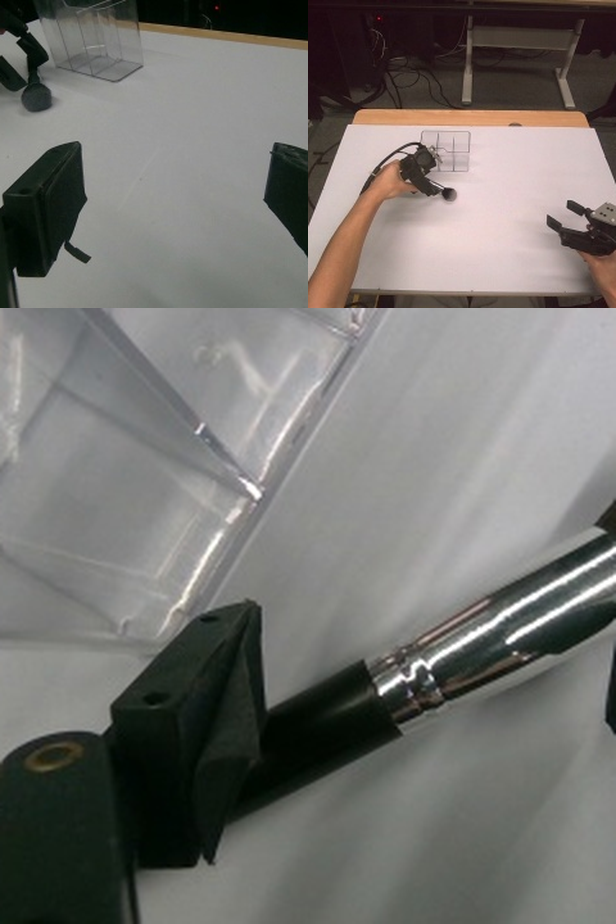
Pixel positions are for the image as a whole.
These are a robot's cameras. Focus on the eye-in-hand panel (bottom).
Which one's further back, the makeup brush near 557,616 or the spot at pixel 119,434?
The spot at pixel 119,434
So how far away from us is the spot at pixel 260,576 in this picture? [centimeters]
12.4 cm
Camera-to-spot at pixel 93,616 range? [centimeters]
13.1 cm
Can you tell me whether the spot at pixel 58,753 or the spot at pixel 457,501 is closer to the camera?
The spot at pixel 58,753
